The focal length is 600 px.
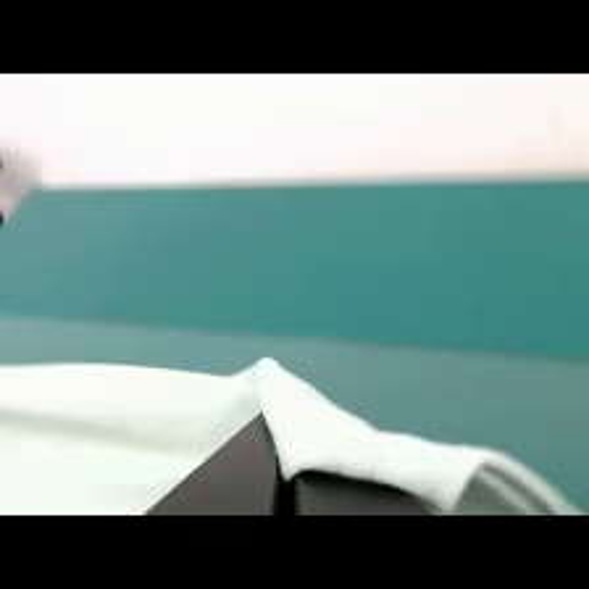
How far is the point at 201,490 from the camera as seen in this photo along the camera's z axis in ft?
0.367

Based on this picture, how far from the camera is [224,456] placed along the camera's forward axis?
0.128 meters

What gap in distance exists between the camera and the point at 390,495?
0.355ft

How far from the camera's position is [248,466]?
0.122 metres

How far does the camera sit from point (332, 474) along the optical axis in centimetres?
11.7

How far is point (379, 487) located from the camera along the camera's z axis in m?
0.111
